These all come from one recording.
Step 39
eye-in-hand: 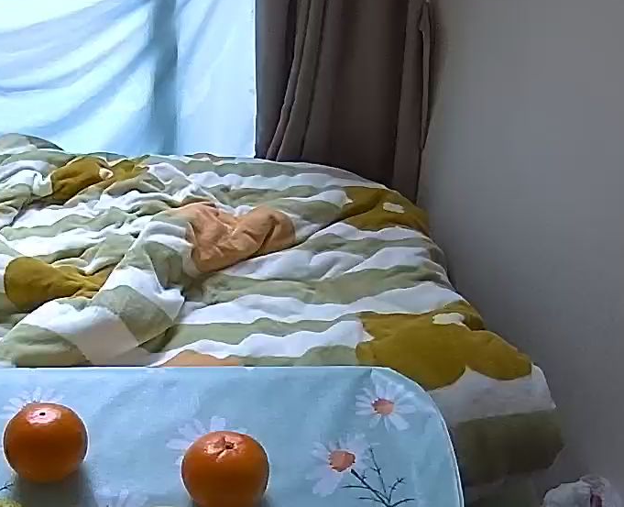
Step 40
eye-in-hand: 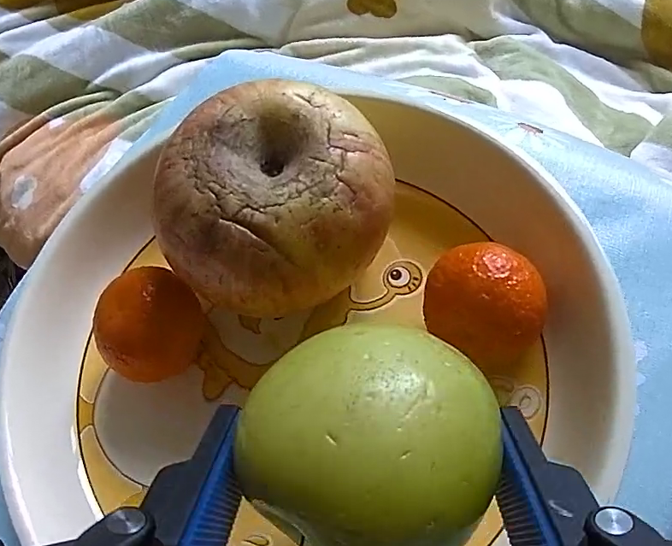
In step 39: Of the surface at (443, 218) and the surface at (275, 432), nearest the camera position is the surface at (275, 432).
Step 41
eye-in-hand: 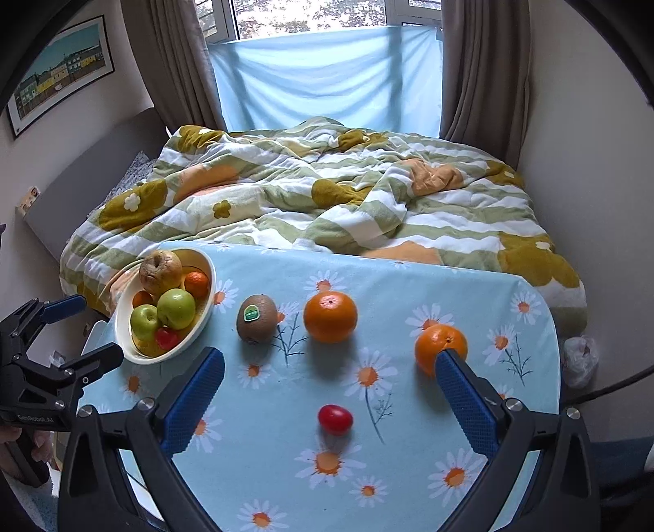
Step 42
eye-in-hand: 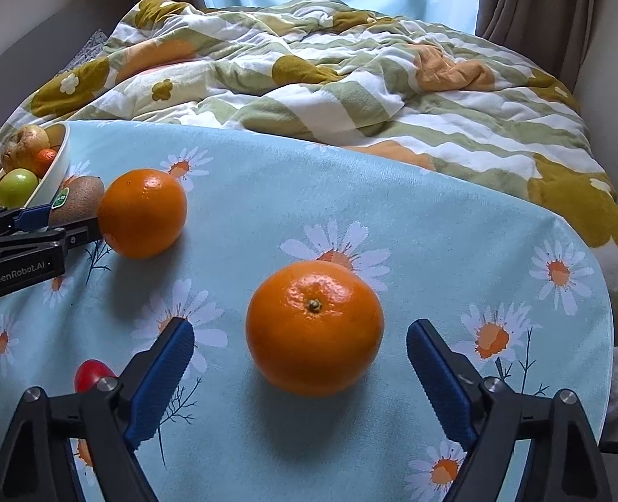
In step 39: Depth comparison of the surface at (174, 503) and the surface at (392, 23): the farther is the surface at (392, 23).
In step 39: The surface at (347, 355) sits 27.9 in from the camera.
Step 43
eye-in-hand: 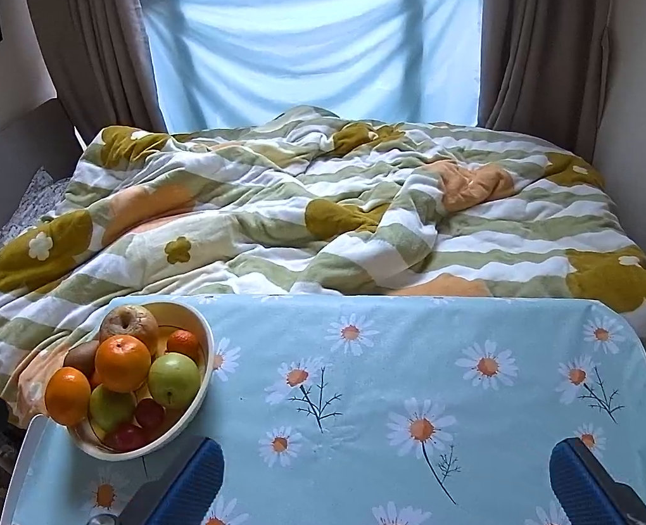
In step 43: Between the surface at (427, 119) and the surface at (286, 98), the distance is 22.8 in.
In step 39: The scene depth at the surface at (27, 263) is 31.6 in.
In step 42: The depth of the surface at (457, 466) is 4.1 in.
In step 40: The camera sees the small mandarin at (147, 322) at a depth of 5.9 in.
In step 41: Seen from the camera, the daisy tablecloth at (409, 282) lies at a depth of 12.7 in.
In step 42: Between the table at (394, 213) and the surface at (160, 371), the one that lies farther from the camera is the table at (394, 213).
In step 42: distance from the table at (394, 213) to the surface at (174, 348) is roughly 5.7 in
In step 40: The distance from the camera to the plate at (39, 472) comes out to 5.7 in.
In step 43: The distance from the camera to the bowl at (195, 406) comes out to 12.8 in.
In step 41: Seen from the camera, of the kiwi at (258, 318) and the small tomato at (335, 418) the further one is the kiwi.
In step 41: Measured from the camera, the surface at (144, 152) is 42.3 in away.
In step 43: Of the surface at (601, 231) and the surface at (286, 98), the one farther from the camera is the surface at (286, 98).
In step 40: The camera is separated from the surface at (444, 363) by 3.7 in.
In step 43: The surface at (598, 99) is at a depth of 40.4 in.
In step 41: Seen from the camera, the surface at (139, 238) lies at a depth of 27.7 in.
